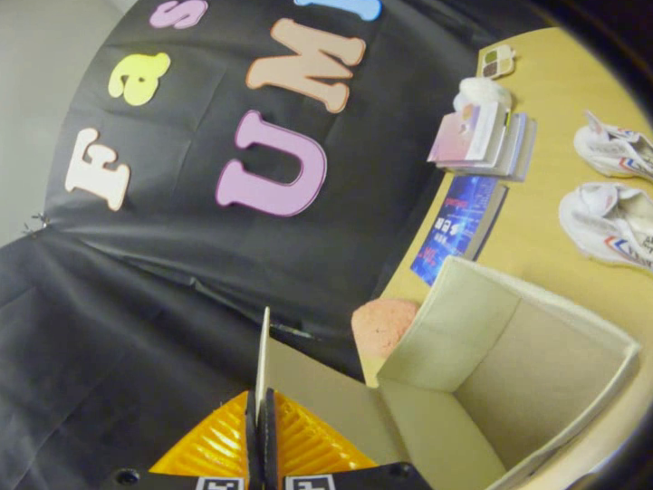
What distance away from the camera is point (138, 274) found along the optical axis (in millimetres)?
818

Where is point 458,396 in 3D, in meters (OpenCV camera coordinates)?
(0.202, 0.229, 0.340)

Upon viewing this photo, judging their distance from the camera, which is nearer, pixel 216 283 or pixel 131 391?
pixel 131 391

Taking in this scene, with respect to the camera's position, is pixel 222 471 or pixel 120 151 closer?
pixel 222 471

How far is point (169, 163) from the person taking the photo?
801 mm

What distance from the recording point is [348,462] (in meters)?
0.076

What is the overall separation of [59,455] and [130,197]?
886 mm

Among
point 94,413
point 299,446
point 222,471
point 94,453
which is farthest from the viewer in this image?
point 94,413

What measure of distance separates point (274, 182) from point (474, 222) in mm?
558

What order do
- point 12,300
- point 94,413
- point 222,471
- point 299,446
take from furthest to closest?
point 12,300
point 94,413
point 299,446
point 222,471

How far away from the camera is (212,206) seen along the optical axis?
85.2cm

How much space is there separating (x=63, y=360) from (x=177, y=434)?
0.338 metres

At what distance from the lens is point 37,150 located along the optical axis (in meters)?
0.712

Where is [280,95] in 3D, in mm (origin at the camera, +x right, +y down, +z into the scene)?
(-107, -510, 769)

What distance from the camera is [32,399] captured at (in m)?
0.292

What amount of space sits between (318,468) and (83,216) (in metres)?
1.164

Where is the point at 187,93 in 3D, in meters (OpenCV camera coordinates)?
(-0.388, -0.561, 0.741)

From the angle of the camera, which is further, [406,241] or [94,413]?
[406,241]

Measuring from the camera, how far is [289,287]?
0.936 m

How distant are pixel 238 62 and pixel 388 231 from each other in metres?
0.756

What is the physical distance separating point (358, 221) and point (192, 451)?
2.790ft

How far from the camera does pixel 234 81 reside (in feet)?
2.440

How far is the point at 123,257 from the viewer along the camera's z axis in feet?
2.813
